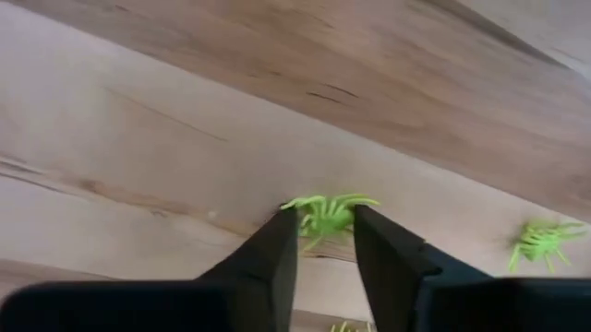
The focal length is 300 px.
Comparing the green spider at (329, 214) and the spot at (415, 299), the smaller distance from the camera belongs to the spot at (415, 299).
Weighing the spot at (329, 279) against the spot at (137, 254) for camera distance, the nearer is the spot at (137, 254).
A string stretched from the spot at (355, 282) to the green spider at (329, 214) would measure 1.5 in.
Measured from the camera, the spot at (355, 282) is 4.6 in away.
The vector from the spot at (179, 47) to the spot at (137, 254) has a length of 2.5 in.
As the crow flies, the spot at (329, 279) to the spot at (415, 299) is 2.2 in.
